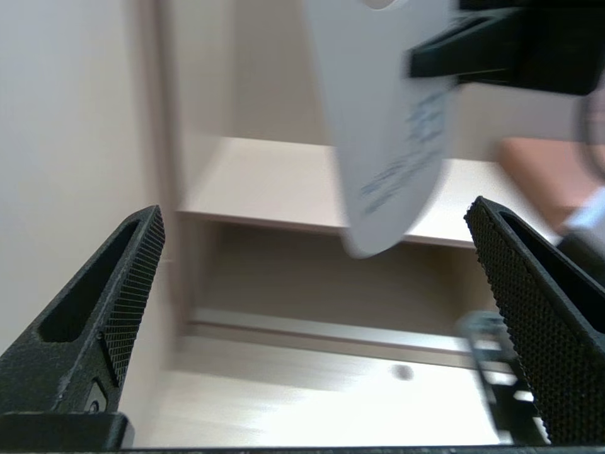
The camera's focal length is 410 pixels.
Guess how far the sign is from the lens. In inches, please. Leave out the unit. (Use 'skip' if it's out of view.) 7.2
